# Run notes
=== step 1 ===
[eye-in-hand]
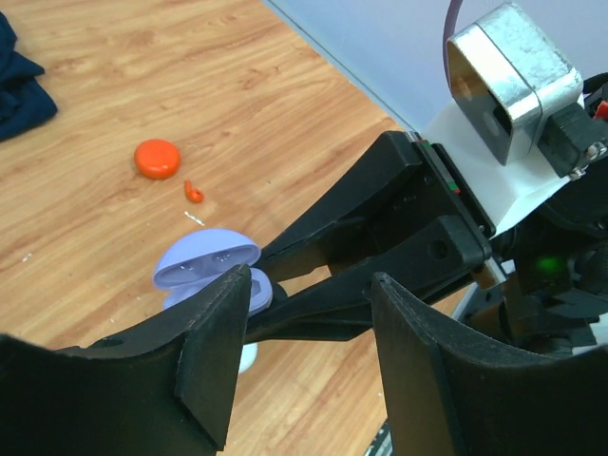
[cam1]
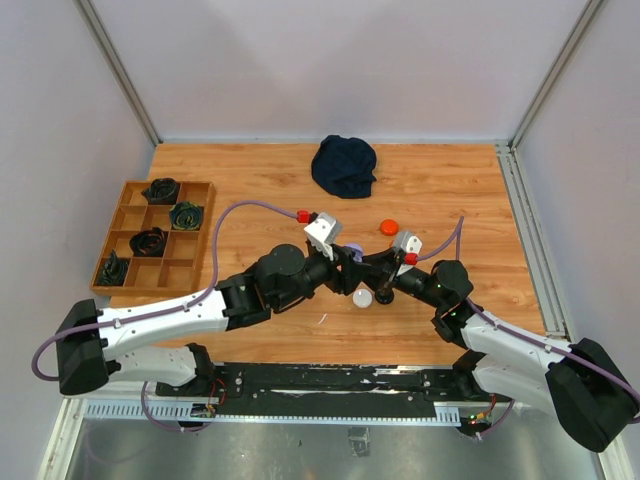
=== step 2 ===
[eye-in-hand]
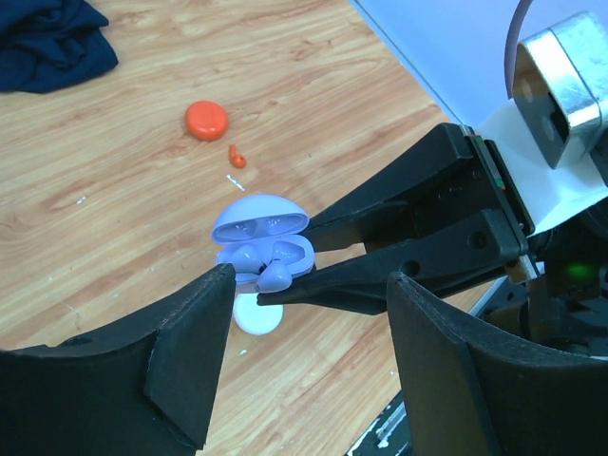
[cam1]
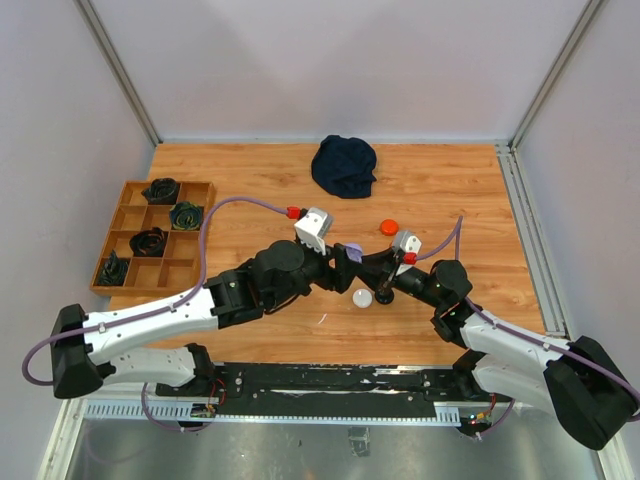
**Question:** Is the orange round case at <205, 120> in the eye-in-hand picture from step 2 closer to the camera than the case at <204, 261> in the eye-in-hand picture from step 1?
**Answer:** No

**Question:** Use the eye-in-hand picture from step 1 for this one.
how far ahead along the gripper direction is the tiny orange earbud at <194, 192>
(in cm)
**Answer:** 21.6

